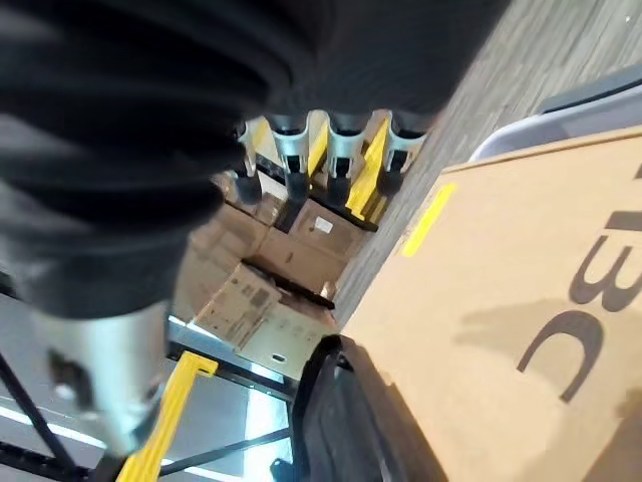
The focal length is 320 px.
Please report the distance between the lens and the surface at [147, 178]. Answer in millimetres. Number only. 57
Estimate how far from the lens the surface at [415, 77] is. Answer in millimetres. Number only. 80
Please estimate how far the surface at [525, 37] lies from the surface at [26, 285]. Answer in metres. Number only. 1.480
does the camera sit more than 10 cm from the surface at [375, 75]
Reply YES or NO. NO
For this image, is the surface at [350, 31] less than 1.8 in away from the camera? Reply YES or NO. NO
